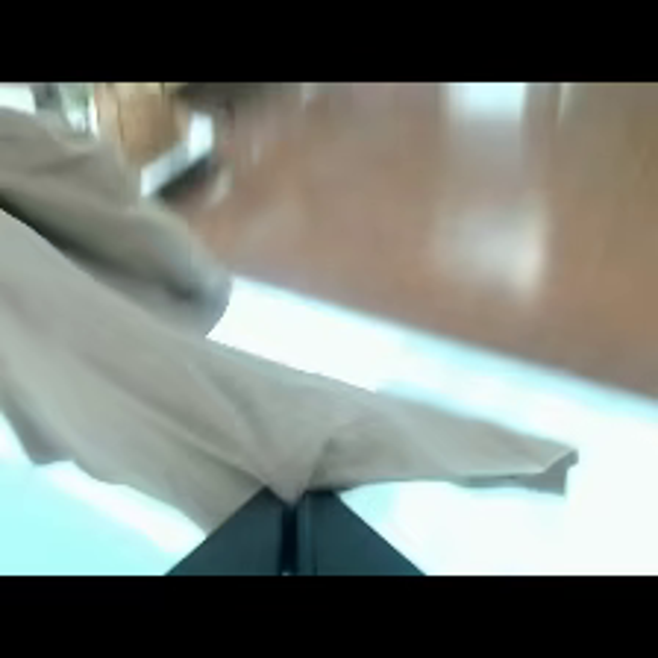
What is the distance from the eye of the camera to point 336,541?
148 millimetres

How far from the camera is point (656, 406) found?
2.244 ft

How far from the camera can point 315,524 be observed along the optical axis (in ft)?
0.53

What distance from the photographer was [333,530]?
0.15 metres

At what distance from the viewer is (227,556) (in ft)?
0.45
